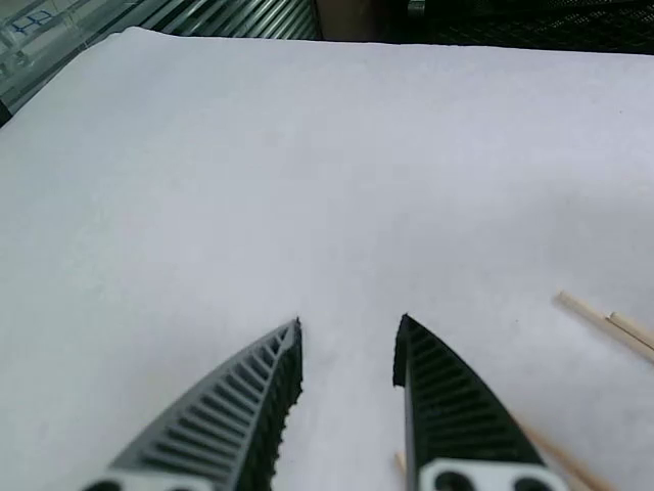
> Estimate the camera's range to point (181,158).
0.382 metres
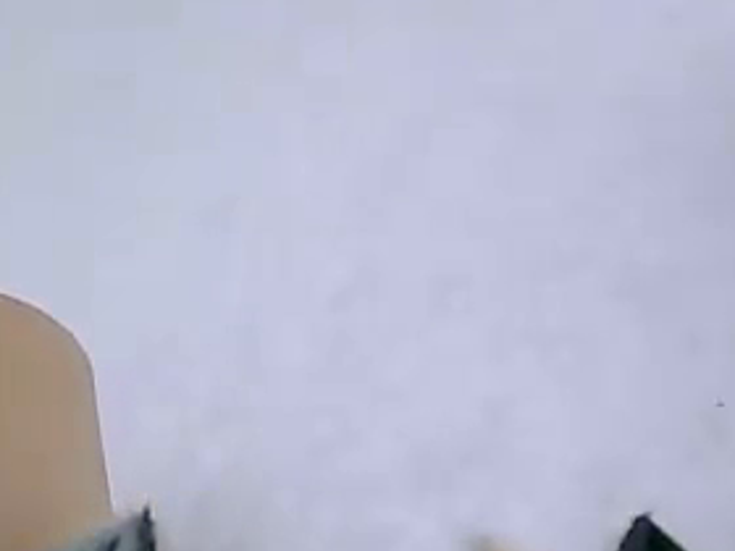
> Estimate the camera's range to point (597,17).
0.311 metres
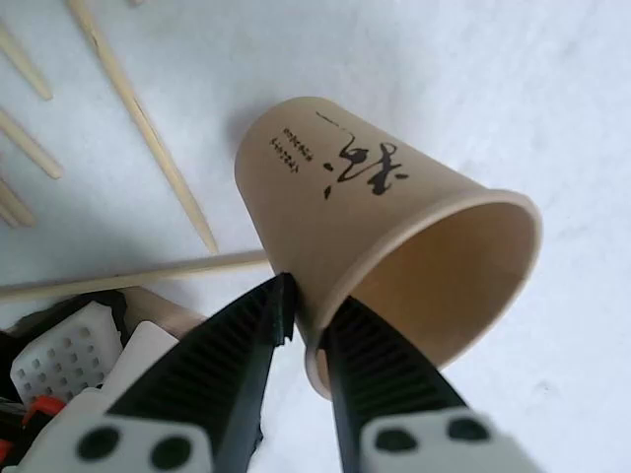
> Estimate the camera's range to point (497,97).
0.178 metres
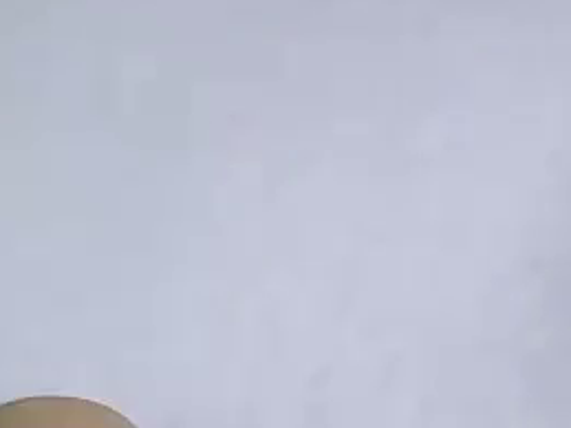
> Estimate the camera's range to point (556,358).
0.303 metres
